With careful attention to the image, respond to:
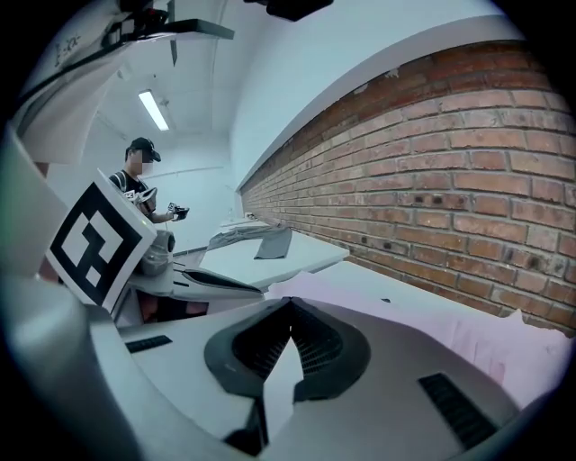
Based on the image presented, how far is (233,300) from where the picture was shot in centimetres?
10.7

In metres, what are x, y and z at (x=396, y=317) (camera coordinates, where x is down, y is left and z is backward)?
(0.152, -0.187, -0.179)

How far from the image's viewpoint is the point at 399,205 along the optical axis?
0.38m

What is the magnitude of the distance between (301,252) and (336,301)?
1.000ft

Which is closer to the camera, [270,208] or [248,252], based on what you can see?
[248,252]

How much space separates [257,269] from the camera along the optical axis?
44.1 centimetres

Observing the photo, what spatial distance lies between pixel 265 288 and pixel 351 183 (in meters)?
0.53

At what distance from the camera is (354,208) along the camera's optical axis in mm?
556

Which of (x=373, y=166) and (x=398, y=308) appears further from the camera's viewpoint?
(x=373, y=166)

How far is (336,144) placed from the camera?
1.834 feet

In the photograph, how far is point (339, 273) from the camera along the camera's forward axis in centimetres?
36.1

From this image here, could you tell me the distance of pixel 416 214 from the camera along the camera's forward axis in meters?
0.34

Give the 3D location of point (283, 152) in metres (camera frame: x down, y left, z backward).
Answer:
(-0.621, 0.050, -0.984)

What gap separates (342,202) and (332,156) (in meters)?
0.23

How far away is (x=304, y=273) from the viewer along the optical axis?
0.38m

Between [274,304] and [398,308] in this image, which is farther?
[398,308]

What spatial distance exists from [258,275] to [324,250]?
0.28 m
